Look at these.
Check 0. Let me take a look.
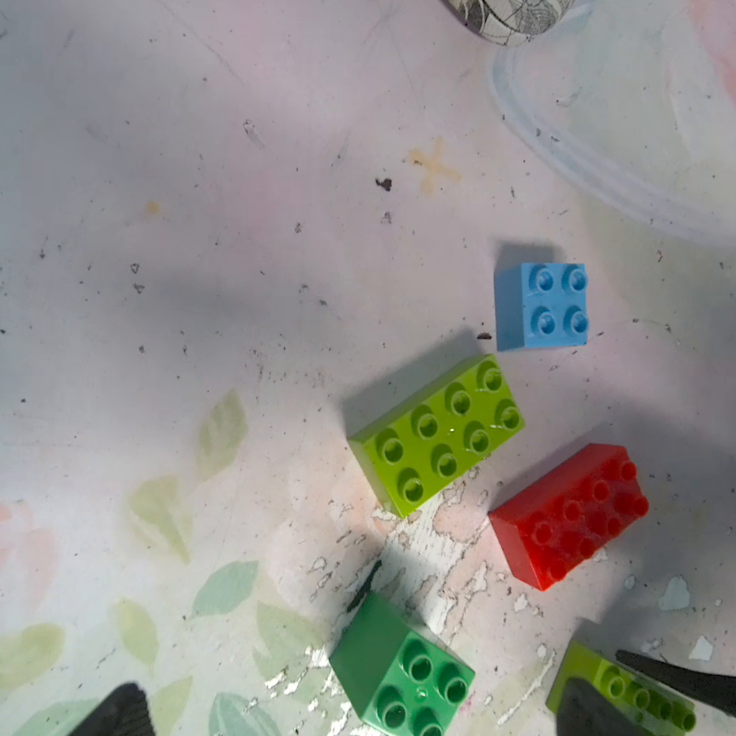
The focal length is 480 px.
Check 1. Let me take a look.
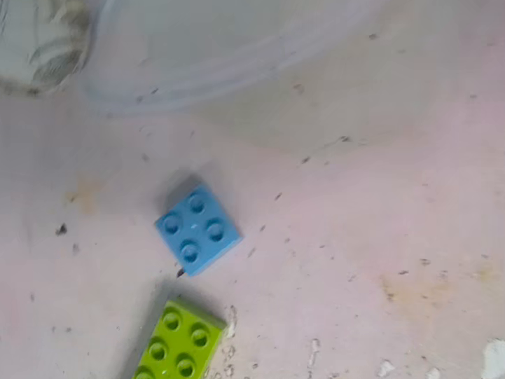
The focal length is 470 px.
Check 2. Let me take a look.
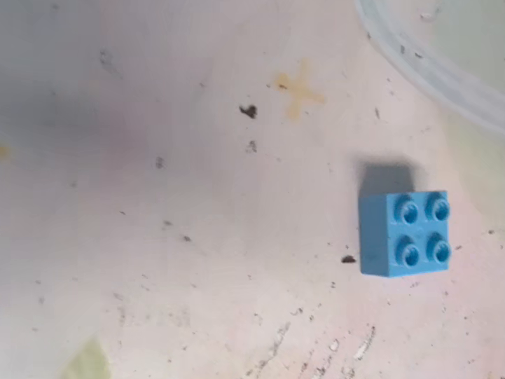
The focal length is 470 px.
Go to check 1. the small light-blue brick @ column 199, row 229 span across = 1.3 inches.
